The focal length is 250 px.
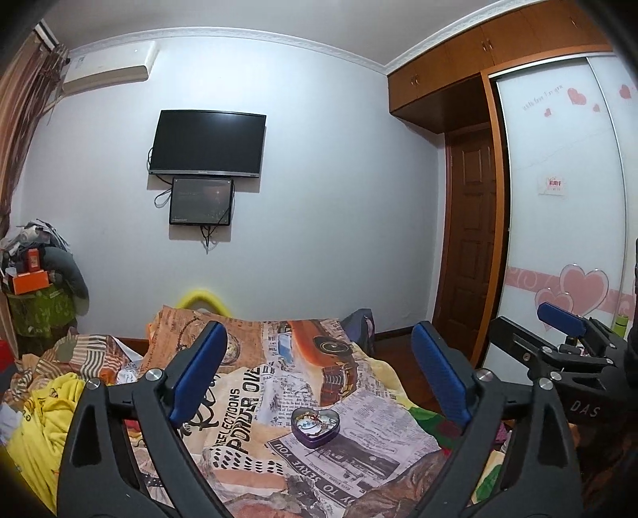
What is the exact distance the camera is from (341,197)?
175.5 centimetres

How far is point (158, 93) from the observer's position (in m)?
1.12

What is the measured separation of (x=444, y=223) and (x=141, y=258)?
2.49 m

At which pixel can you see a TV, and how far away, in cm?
[207,146], 127.9 cm

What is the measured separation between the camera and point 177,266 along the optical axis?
1.38 metres

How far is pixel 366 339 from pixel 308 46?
7.655 feet

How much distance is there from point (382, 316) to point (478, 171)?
61.24 inches

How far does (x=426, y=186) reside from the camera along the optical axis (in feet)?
6.83

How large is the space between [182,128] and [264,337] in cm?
130.8

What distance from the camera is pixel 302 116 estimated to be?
5.091 ft

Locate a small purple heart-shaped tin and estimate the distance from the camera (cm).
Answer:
(314, 427), 40.9 cm

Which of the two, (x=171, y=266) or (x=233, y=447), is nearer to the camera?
(x=233, y=447)

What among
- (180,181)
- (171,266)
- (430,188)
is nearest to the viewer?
(180,181)

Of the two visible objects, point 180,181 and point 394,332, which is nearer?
point 180,181

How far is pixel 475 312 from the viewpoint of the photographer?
68.19 inches

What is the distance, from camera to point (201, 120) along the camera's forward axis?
1233 mm

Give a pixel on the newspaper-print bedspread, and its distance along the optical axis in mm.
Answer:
[255, 403], 471 mm

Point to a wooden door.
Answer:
[471, 239]

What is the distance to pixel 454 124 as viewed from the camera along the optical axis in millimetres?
1742

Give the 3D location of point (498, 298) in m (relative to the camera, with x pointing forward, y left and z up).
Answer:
(1.043, -0.955, -0.221)

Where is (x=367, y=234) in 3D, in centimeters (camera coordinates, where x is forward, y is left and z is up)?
(188.1, -36.7, 17.5)
